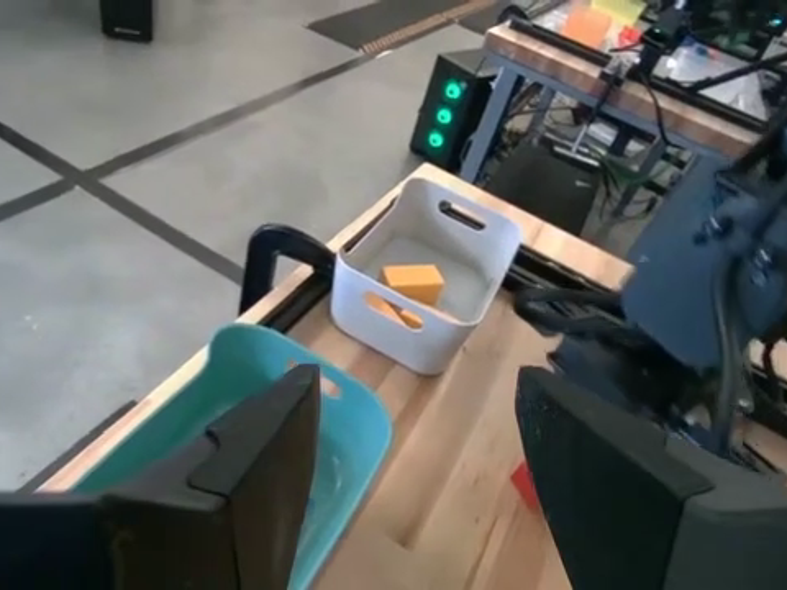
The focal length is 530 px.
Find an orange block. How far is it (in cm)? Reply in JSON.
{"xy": [413, 279], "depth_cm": 53.4}
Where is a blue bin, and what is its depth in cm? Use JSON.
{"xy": [253, 353], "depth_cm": 38.3}
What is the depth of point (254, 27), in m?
3.194
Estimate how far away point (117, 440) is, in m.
0.371
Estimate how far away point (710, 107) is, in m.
1.350
